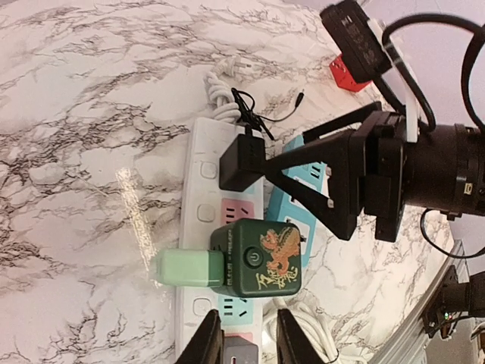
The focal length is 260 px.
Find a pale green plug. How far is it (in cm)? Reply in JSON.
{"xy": [186, 268], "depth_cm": 16.4}
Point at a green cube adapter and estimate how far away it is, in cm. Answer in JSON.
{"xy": [261, 258], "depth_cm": 17.1}
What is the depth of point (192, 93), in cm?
29.9
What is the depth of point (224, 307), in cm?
20.8
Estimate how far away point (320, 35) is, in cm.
49.7
